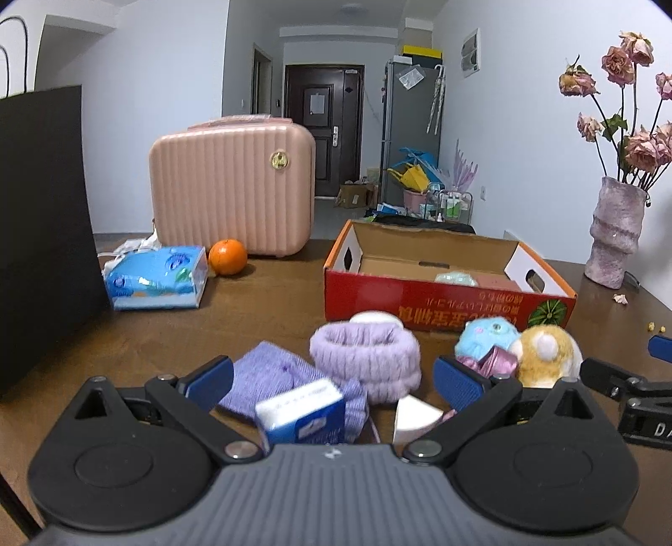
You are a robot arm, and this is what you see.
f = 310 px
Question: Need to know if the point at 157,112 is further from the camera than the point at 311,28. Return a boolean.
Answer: false

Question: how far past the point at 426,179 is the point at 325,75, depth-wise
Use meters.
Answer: 1.44 m

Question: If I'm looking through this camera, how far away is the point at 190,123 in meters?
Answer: 2.33 m

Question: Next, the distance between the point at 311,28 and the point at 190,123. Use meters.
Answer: 2.57 m

